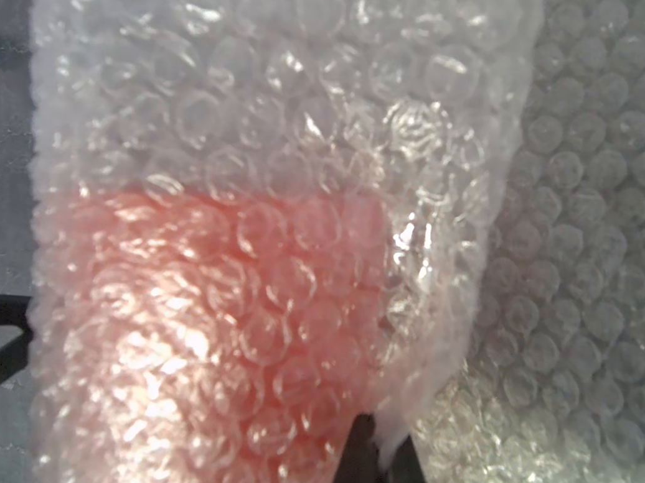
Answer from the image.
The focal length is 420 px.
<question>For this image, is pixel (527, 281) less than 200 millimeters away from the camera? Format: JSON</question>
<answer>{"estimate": true}</answer>
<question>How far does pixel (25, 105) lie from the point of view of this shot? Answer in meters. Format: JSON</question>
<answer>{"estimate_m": 0.281}</answer>
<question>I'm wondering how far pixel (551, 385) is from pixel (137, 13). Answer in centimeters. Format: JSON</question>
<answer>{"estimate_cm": 12.6}</answer>
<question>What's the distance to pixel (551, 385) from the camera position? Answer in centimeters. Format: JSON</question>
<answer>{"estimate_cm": 11.2}</answer>
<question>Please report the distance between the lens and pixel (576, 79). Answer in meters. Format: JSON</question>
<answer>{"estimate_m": 0.099}</answer>
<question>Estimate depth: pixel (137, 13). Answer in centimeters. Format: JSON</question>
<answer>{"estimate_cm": 7.4}</answer>
